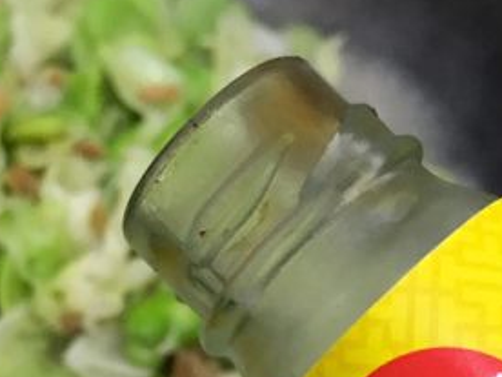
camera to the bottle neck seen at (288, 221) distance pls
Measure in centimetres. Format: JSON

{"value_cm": 22.7}

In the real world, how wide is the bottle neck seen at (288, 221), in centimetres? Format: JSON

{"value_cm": 3.0}

